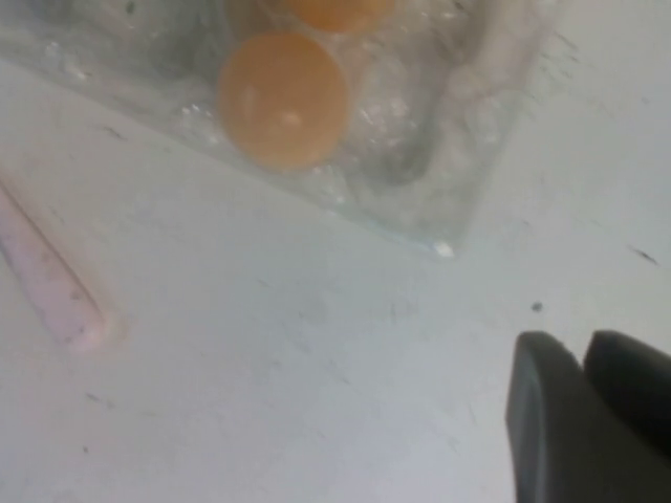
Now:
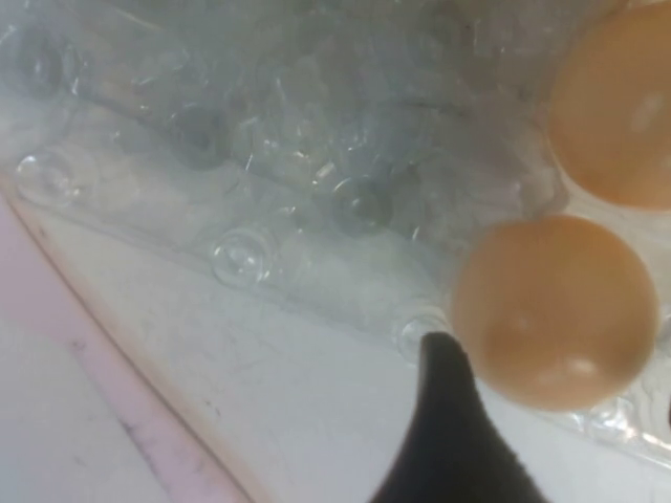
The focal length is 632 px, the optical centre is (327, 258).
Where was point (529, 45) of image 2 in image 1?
out of view
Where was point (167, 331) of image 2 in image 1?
[26, 154]
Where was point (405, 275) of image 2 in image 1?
[205, 110]
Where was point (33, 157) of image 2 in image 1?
out of view
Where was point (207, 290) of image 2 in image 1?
[58, 121]
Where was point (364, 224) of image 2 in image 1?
[174, 69]
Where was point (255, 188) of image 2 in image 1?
[95, 38]
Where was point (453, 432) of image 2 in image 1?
on the gripper
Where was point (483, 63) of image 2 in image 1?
out of view
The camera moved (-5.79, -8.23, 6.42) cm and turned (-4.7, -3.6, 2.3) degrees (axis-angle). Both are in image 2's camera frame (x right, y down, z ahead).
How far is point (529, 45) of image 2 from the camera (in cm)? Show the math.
Match in image 1: out of view, so can't triangulate
Estimated depth ≈ 15.7 cm
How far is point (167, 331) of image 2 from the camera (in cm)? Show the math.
Match in image 1: (26, 154)
Lens distortion: small
With the camera's turn undone = (26, 154) rotated by (4.7, 3.6, -2.3) degrees = (64, 115)
Parallax in y = 115 - 331 = -216 px
Pixels from centre = 115 - 258 = -143 px
Depth = (focal length * move down - pixels from centre * move ahead) / parallax = (632 * (-8.23) - (-143) * 6.42) / (-216) = (-5201.36 - (-918.06)) / (-216) = -4283.3 / (-216) = 19.8 cm
